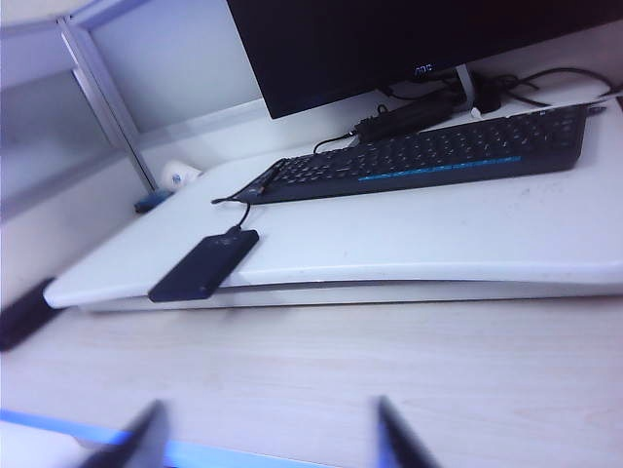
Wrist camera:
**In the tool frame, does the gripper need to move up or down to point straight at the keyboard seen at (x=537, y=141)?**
down

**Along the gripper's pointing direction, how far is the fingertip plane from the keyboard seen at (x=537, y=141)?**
14.8 inches

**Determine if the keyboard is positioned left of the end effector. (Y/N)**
N

